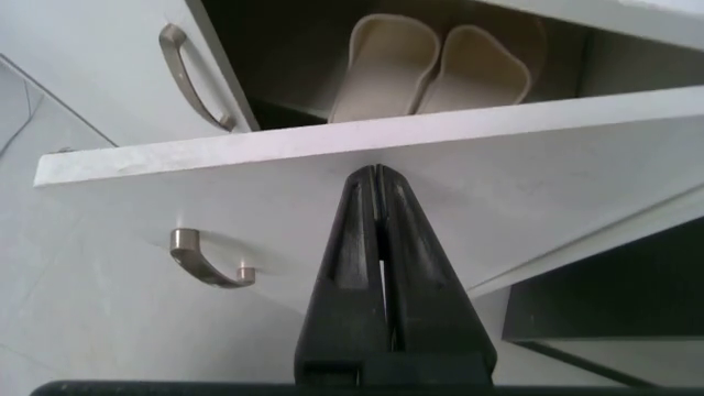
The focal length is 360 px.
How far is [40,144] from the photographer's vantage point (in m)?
1.060

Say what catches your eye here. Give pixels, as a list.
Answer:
- handle (200, 267)
- open door (528, 187)

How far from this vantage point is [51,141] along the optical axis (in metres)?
1.063
